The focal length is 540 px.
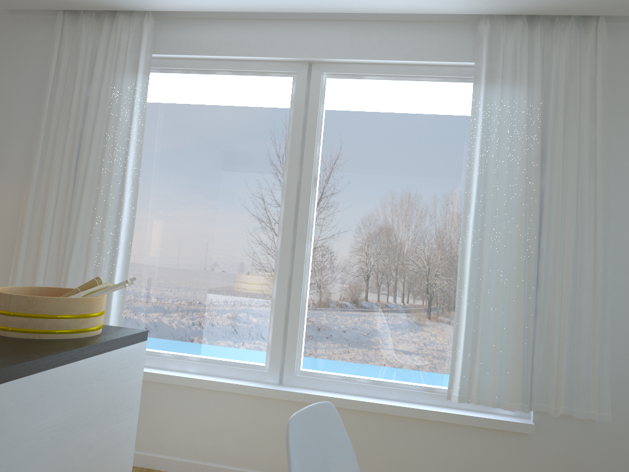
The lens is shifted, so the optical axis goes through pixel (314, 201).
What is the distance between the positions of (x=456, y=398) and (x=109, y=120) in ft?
8.36

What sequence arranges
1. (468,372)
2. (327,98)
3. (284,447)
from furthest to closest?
1. (327,98)
2. (284,447)
3. (468,372)

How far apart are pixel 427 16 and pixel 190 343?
93.8 inches

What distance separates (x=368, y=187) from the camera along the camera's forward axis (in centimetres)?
320

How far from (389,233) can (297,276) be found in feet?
1.93

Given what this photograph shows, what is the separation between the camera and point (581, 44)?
296 centimetres

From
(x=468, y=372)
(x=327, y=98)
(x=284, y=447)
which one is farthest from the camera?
(x=327, y=98)

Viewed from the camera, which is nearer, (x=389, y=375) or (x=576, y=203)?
(x=576, y=203)

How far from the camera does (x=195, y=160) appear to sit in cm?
340

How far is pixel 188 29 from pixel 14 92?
1.24m

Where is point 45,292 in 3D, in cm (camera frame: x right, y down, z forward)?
(-105, 35, 212)

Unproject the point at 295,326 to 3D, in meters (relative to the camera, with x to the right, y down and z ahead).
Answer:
(-0.11, 0.72, 3.15)

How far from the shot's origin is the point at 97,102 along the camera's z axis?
3.38 m

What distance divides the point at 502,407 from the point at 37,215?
9.50 feet

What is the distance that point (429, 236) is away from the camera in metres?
3.11

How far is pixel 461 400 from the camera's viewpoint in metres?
2.79

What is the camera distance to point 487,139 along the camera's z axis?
3.00m

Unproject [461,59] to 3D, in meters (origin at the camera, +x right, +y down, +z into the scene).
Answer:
(0.83, -0.81, 3.09)

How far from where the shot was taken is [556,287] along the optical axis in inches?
110

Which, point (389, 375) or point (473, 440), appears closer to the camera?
point (473, 440)

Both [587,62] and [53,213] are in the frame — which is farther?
[53,213]

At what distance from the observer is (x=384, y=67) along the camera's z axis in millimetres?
3226

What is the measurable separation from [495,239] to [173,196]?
6.30 feet
